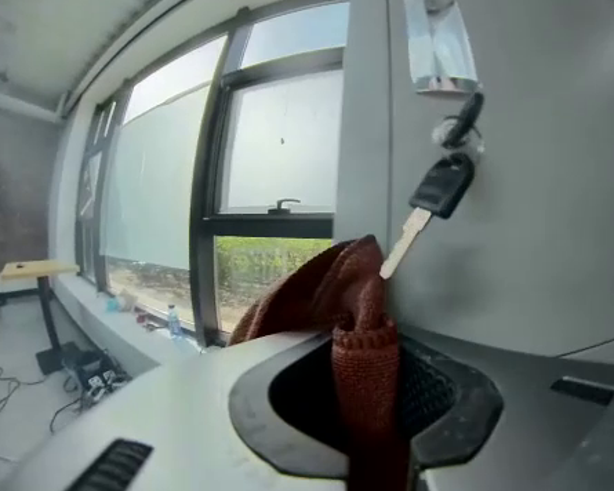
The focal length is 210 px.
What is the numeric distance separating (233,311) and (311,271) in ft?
3.46

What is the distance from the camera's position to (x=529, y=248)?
0.245 feet

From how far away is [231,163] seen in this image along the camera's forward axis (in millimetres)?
1003

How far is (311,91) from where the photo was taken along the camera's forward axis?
824 millimetres

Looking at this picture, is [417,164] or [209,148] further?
[209,148]

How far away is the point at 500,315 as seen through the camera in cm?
8.5

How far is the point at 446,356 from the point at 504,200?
8.8cm

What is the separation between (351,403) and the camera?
0.257 feet

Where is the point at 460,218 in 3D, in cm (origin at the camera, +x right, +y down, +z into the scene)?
(8.2, -1.3, 9.2)

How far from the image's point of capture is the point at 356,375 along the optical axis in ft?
0.24

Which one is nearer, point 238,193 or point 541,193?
point 541,193

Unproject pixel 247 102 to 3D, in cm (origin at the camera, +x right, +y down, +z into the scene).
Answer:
(-34.4, -73.3, 96.4)

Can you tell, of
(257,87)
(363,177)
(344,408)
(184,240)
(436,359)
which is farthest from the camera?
(184,240)

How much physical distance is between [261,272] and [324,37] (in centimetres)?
124.8

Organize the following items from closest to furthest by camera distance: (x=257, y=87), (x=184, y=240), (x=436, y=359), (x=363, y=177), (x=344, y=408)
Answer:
(x=436, y=359)
(x=344, y=408)
(x=363, y=177)
(x=257, y=87)
(x=184, y=240)

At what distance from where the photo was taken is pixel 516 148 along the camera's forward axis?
7.1 centimetres

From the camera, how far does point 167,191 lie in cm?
122.8

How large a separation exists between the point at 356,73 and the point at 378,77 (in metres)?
0.02

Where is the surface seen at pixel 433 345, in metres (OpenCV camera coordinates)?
(0.048, 0.042, 0.070)

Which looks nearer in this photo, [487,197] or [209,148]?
[487,197]

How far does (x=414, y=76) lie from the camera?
8.9 centimetres

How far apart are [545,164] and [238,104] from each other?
50.38 inches

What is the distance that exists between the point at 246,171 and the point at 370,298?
39.59 inches
